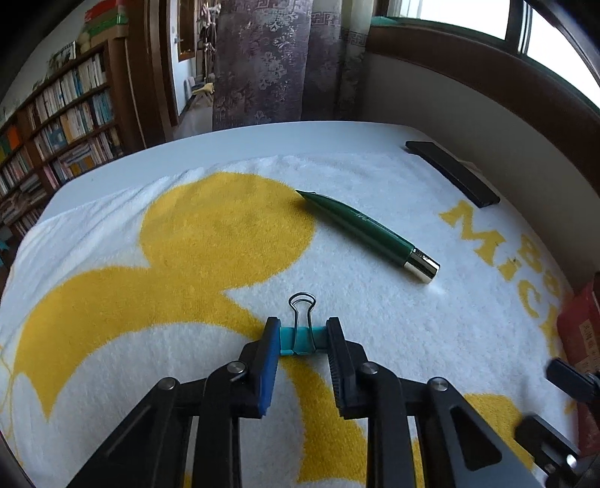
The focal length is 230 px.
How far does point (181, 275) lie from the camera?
144 mm

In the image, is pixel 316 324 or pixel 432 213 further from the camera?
pixel 432 213

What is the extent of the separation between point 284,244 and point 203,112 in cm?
325.1

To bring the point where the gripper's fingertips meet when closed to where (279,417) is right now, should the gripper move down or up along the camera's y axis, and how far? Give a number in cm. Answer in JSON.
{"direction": "down", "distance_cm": 4.2}

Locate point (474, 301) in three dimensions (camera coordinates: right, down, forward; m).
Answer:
(0.135, 0.030, 0.143)

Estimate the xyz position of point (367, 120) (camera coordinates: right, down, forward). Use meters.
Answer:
(0.216, -0.482, 0.645)

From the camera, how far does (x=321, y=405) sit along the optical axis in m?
0.102

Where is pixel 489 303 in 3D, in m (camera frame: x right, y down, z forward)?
(0.154, 0.033, 0.142)

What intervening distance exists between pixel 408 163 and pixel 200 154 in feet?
0.923

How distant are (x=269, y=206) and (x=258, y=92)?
1.484 feet

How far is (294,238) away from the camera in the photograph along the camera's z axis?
0.560 feet

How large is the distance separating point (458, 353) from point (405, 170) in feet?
0.739

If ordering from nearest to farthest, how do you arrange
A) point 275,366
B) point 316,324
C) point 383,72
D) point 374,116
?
point 275,366
point 316,324
point 383,72
point 374,116

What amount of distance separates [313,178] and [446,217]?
0.145m

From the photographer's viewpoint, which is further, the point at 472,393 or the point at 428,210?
the point at 428,210

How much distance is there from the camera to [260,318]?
0.430ft

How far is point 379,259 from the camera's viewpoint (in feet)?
0.535

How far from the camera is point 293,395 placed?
0.345 ft

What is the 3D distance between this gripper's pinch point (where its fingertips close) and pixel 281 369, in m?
0.030

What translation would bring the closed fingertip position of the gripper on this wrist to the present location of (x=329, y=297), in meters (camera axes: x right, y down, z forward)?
(0.017, -0.014, 0.011)

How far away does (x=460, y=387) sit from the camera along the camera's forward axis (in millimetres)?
104

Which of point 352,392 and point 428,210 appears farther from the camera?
point 428,210

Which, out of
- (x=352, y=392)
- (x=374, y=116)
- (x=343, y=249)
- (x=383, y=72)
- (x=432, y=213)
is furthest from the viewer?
(x=374, y=116)

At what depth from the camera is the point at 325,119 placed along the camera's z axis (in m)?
0.631

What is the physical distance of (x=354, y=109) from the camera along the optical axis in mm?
652

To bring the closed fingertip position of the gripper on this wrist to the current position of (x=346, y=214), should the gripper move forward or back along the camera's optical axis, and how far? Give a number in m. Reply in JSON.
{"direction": "forward", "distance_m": 0.041}

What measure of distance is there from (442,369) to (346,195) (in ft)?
0.549
